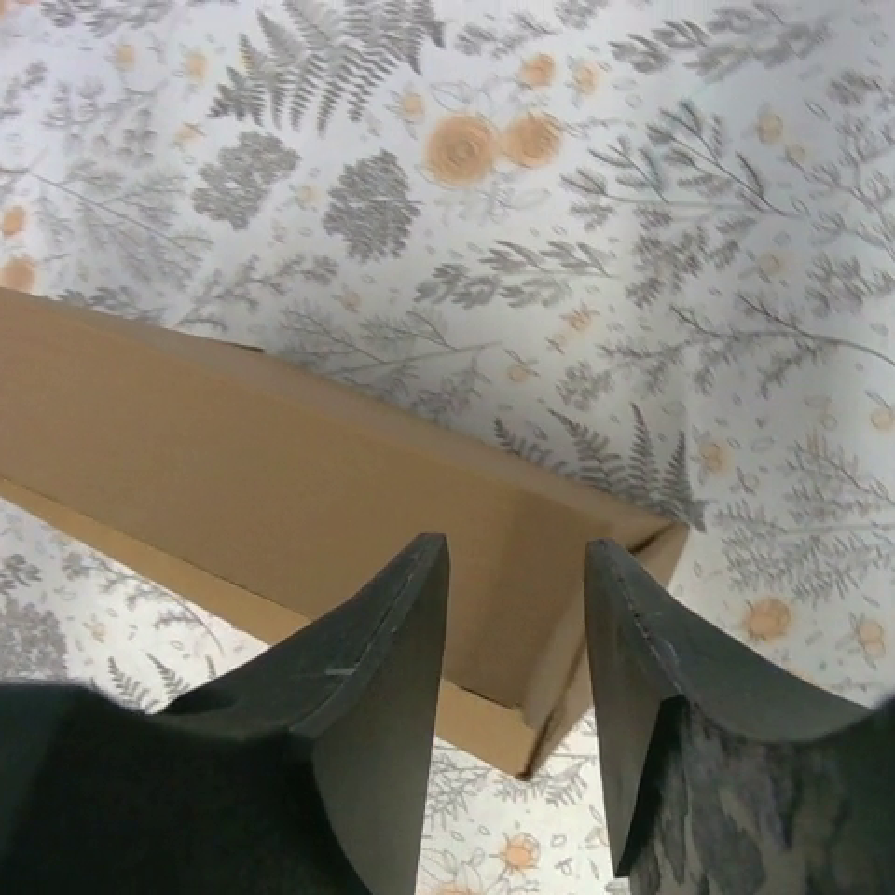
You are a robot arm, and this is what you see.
- Say whether the arm needs to shift left or right to align with the cardboard at <250, 480>.
- left
- Say whether the arm needs to shift left or right to align with the cloth at <821, 265>.
- right
- Report the distance the cloth at <821, 265> lies ahead of the fingertips along the gripper's heading. No need to be exact.
- 9 in
- Would the cardboard at <250, 480> remain out ahead of the end effector after it moves 3.7 in forward?
- no
